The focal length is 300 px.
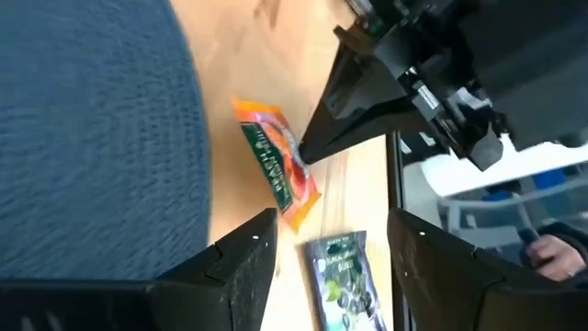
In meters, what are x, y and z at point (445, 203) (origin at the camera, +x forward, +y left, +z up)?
(1.603, -0.803, -0.189)

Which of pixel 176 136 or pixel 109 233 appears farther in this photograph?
pixel 176 136

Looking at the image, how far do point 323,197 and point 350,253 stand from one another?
41 mm

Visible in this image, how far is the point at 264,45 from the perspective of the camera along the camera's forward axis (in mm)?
205

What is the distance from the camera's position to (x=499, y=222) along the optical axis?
140.3 cm

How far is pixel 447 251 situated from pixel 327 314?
11.2 centimetres

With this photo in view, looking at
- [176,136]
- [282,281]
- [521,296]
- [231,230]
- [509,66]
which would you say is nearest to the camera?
[521,296]

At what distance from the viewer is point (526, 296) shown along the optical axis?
0.159ft

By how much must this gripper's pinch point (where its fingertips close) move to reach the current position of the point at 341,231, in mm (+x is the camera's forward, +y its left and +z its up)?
(95, -21, -24)

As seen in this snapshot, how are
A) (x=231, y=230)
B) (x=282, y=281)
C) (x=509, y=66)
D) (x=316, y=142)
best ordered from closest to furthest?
(x=231, y=230), (x=509, y=66), (x=282, y=281), (x=316, y=142)

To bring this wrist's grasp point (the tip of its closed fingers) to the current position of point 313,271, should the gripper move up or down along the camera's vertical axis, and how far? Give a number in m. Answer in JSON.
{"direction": "down", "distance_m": 0.039}

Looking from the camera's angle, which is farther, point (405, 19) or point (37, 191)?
point (405, 19)

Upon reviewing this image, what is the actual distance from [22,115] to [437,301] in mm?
131

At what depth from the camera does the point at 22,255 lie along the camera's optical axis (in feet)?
0.27

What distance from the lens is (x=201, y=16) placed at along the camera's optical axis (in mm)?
167

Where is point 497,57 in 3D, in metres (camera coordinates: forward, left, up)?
(0.106, -0.072, 0.040)

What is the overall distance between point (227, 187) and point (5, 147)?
0.259 feet

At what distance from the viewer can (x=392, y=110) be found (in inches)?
6.57

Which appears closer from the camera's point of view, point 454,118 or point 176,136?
point 176,136

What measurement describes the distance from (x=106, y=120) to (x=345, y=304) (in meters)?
0.16

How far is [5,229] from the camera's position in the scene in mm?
81

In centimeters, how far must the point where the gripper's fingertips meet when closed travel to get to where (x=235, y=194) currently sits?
5.5

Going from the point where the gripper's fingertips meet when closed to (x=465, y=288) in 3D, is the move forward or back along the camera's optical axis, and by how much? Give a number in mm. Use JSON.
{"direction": "back", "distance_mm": 47}

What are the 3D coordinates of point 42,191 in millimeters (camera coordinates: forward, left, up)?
(89, 77, -7)

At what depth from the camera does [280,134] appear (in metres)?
0.17

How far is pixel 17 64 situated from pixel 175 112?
52mm

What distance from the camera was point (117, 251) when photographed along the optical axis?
0.325ft
